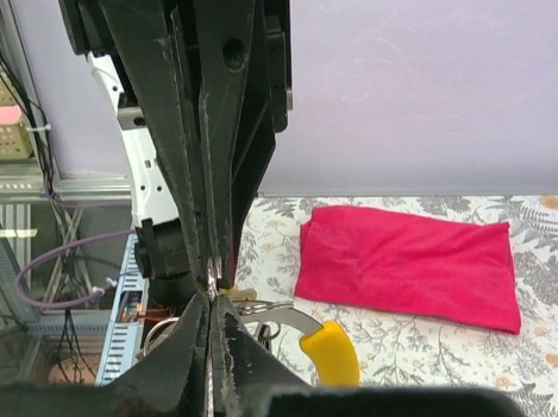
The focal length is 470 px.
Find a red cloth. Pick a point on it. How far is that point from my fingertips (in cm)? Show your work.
Where the fingertips would meet: pixel (212, 303), depth ≈ 14.9 cm
Red cloth: pixel (375, 258), depth ≈ 66.5 cm
Ahead = object depth - fingertip depth = 66.5 - 14.9 = 51.6 cm
Right of the fingertips ≈ 23.0 cm
Down from the fingertips ≈ 0.0 cm
Total distance = sqrt(ahead^2 + right^2 + down^2) = sqrt(51.6^2 + 23.0^2 + 0.0^2) = 56.5 cm
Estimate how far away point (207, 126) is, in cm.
15.2
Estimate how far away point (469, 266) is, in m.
0.66
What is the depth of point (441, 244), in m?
0.69
